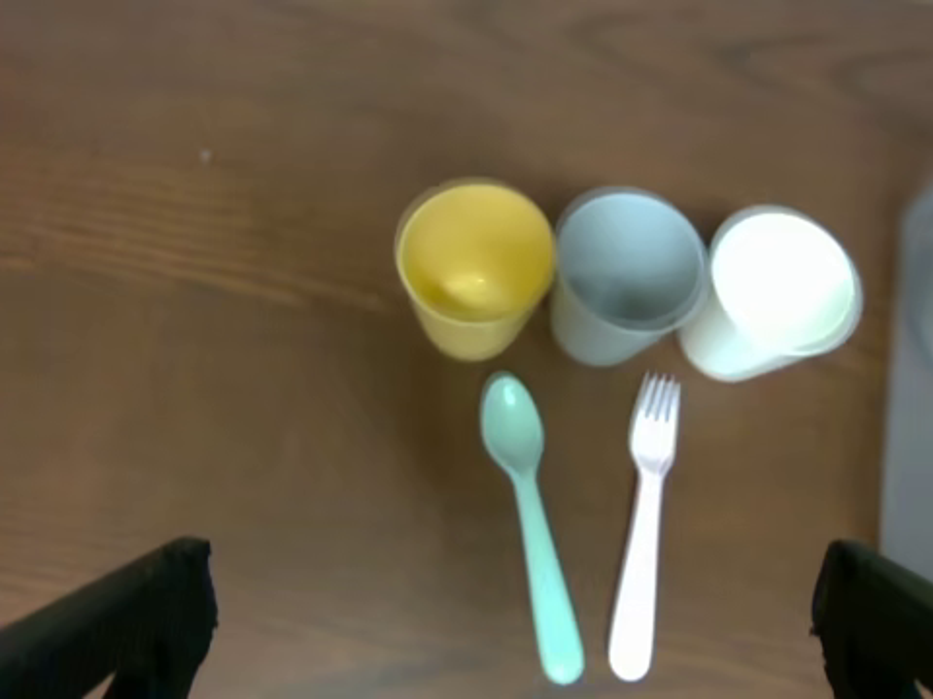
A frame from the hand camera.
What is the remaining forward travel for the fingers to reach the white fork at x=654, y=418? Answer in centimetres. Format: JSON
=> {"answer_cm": 24.3}
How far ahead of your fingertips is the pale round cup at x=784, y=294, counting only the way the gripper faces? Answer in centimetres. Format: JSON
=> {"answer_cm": 24.4}
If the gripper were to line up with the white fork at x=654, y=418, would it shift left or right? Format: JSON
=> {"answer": "right"}
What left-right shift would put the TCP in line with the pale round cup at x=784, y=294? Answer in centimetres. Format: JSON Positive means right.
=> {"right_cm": 14.9}
